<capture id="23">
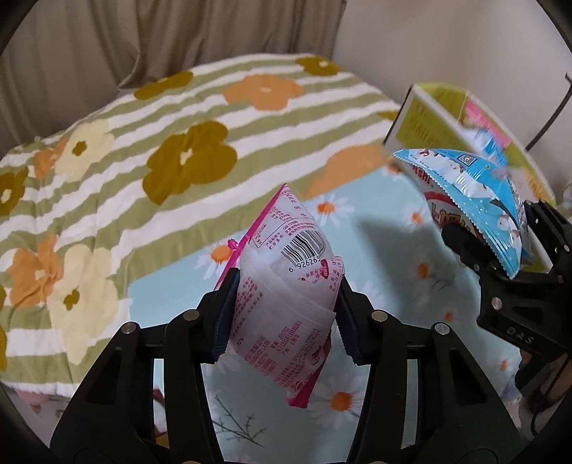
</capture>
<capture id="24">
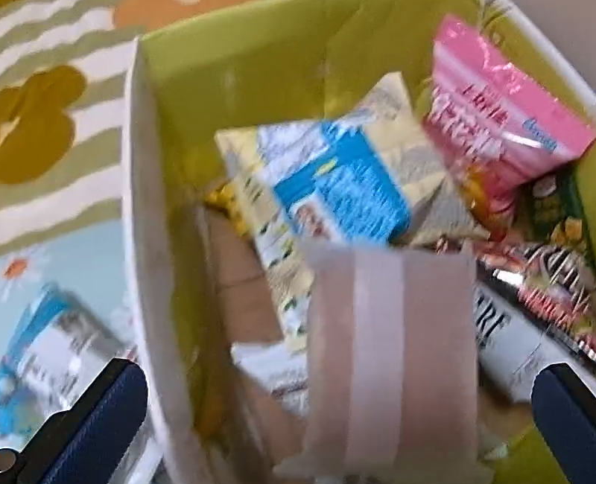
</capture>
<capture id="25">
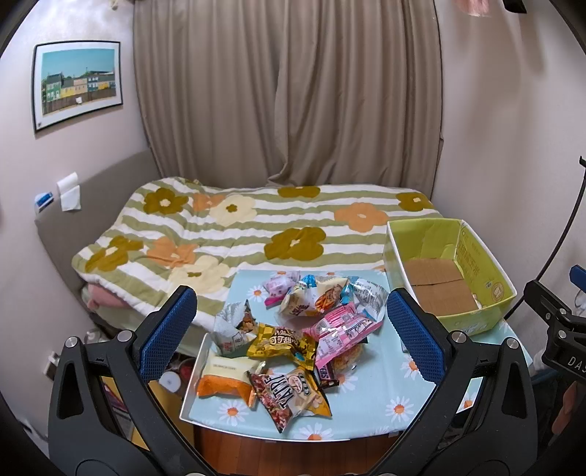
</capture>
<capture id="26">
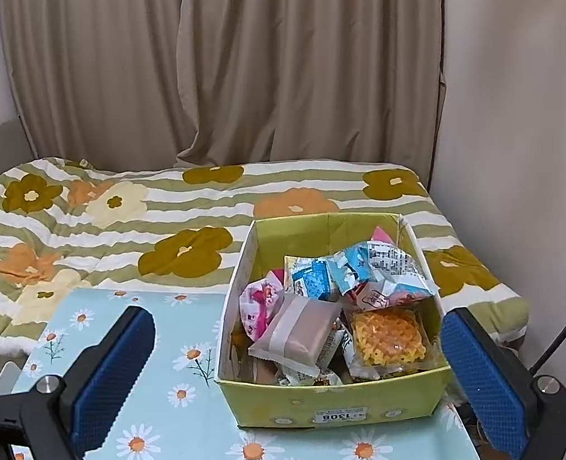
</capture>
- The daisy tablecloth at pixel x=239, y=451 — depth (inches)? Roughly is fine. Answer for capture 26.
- About 14 inches from the camera.
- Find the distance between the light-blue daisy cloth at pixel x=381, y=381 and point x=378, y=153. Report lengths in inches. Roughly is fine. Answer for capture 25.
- Roughly 58 inches.
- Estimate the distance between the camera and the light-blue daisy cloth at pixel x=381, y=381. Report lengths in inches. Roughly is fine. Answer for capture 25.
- Estimated at 12 inches.
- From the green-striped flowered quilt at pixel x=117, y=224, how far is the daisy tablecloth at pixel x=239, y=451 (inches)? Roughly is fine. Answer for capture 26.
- Around 40 inches.
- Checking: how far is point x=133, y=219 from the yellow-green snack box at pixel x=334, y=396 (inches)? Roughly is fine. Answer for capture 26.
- Roughly 42 inches in a straight line.
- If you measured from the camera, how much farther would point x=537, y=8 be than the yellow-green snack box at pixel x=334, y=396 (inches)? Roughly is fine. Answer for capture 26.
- 11 inches behind.
